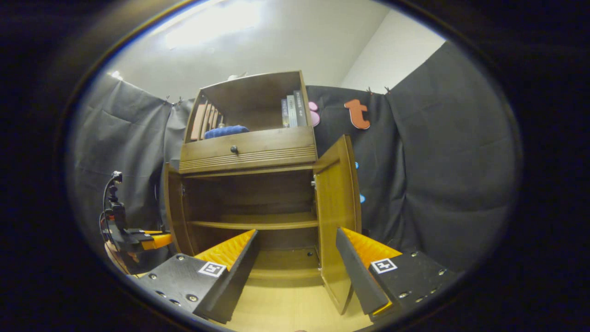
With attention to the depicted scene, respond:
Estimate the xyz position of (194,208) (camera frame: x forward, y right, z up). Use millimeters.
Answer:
(551, -472, -204)

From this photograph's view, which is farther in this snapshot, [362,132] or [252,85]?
[362,132]

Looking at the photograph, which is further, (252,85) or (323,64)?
(323,64)

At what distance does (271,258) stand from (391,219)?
0.856 meters

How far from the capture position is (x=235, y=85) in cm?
69.8

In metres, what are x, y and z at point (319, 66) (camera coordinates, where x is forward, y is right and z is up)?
(1.819, 0.390, 1.886)

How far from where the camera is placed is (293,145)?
51.0 cm

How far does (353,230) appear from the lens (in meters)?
0.204

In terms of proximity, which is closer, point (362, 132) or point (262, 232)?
point (262, 232)

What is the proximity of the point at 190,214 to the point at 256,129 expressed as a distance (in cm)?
72.1

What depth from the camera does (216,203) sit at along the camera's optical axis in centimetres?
75.6

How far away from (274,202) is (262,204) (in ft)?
0.223

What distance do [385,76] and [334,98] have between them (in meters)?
0.856

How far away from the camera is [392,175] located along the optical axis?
912 mm

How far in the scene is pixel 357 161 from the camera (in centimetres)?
92.3

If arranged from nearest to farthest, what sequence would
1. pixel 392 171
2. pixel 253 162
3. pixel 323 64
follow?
pixel 253 162
pixel 392 171
pixel 323 64

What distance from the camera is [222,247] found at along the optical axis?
0.099m

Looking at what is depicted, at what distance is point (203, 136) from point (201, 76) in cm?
190.5

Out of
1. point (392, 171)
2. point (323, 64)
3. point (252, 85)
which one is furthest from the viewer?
point (323, 64)

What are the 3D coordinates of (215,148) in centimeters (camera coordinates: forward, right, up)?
(50.7, -30.7, 9.2)

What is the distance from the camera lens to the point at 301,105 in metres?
0.654

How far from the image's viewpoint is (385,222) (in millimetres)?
847

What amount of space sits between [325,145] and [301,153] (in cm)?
49.2
